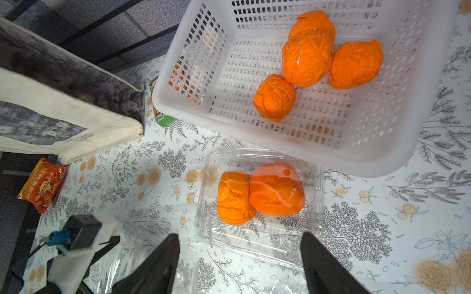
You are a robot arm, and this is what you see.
In the pointing direction, the distance still to close between the jaws and the green packet at x=162, y=119 is 325mm.
The straight-line distance between the gripper tips and the container at x=267, y=239 is 191mm.
The basket at x=352, y=131 lies at roughly 245mm from the camera.
